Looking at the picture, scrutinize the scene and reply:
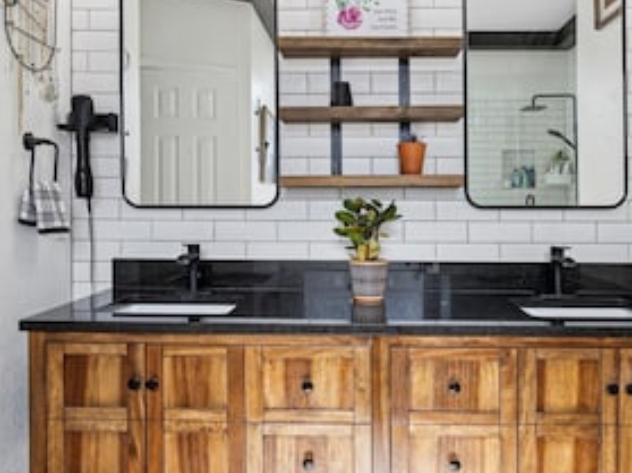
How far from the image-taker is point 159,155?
3.10 m

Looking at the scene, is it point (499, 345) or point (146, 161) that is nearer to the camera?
point (499, 345)

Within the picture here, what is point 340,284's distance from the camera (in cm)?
308

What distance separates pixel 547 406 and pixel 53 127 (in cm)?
193

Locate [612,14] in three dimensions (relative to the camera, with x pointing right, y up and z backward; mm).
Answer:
(1087, 813, -2996)

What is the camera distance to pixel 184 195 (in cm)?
310

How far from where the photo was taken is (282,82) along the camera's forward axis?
309 cm

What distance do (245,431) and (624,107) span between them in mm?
1799

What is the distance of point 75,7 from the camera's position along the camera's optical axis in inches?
122

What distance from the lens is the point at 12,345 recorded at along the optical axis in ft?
8.80

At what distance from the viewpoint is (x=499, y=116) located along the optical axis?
9.91 ft

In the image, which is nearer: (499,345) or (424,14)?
(499,345)

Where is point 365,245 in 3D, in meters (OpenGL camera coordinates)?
(0.16, -0.03, -2.68)

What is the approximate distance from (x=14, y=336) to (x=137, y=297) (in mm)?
459

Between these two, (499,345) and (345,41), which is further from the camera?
(345,41)

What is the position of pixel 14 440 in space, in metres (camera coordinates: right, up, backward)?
(-0.97, -0.66, -2.74)

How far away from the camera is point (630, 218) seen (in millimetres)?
3021

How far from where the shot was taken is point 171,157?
10.2 feet

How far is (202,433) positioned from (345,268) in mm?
943

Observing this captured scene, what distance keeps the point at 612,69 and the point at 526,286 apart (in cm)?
86

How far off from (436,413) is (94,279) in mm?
1462
